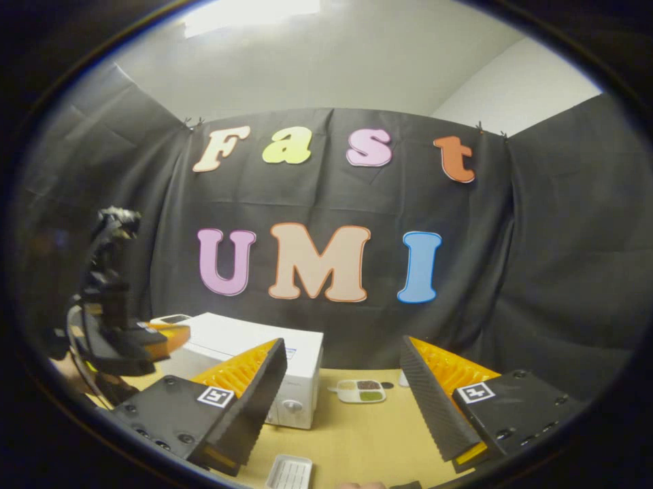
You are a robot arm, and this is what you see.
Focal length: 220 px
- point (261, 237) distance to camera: 82 centimetres
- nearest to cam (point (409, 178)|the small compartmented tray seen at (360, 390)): the small compartmented tray seen at (360, 390)
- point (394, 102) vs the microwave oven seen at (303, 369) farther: point (394, 102)
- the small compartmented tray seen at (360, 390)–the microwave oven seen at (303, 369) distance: 37 centimetres
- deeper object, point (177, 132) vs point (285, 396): point (177, 132)
